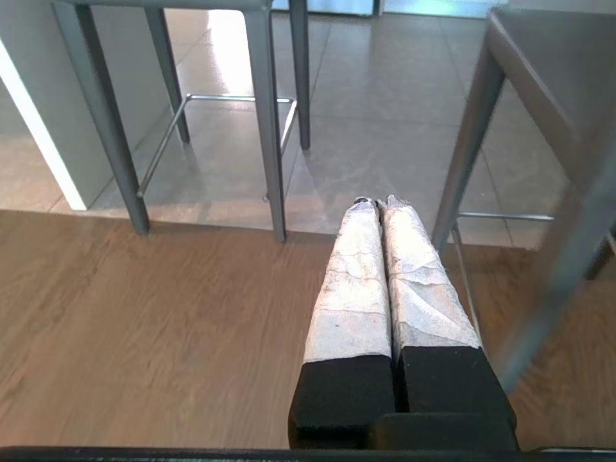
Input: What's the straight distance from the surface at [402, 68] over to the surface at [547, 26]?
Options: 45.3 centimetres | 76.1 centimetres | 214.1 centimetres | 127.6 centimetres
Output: 127.6 centimetres
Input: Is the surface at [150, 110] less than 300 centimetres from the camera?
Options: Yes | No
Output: Yes
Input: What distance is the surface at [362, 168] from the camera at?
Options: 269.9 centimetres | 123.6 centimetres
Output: 123.6 centimetres
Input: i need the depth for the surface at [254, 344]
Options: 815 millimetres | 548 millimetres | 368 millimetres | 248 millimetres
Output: 815 millimetres
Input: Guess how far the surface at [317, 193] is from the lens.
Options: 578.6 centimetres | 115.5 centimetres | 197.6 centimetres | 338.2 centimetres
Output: 115.5 centimetres
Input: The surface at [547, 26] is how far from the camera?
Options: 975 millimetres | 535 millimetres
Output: 535 millimetres
